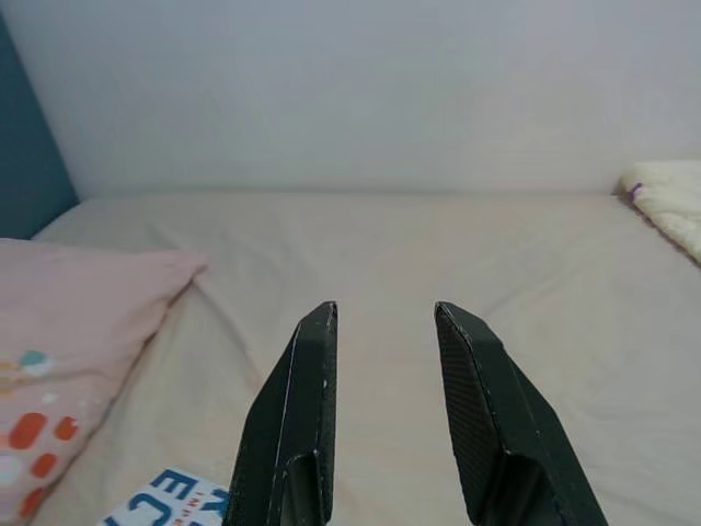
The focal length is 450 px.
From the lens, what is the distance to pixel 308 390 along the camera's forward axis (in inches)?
3.03

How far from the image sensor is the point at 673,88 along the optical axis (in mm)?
907

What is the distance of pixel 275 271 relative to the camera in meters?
0.788

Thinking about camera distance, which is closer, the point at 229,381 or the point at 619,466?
the point at 619,466

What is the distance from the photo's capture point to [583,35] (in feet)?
2.806

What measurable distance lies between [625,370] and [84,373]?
26.90 inches

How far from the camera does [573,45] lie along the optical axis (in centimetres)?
86.5

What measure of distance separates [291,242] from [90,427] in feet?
1.474

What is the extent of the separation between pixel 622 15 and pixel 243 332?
89.4 cm

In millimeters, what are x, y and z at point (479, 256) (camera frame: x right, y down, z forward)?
(236, -4, 818)

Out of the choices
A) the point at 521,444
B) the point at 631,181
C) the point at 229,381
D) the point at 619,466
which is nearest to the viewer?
the point at 521,444

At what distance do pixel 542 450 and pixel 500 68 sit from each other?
3.138ft

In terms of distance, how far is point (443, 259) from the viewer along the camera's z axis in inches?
31.93

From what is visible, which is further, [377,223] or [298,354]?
[377,223]

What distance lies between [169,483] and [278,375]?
0.471 metres

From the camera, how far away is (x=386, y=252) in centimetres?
82.9

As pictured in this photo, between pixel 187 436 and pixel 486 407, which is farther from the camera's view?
pixel 187 436

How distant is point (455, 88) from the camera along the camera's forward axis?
0.911 m

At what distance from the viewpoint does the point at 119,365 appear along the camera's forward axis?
57.5 centimetres

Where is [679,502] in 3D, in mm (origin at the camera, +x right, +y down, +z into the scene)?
(330, 243, 449)

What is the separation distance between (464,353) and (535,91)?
0.970m

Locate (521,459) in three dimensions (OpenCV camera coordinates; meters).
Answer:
(0.026, 0.030, 0.067)

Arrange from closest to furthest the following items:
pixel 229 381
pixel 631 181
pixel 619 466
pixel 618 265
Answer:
pixel 619 466
pixel 229 381
pixel 618 265
pixel 631 181
